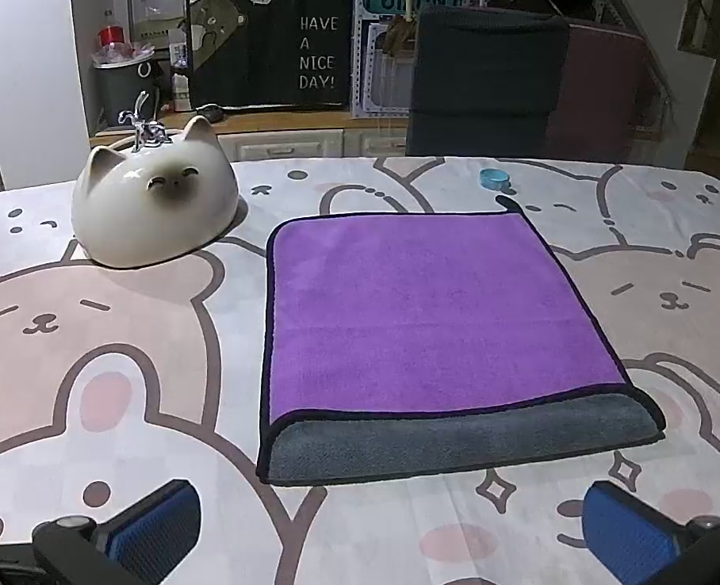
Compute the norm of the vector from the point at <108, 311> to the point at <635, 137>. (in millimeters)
About 2478 millimeters, straight-line.
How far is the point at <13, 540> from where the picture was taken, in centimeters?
Estimated at 31.9 centimeters.
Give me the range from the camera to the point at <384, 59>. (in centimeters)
Maybe 210.5 centimeters.
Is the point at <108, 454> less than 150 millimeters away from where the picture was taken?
no
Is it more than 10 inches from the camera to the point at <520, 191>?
yes
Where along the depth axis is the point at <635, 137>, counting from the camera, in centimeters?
Its depth is about 238.4 centimeters.
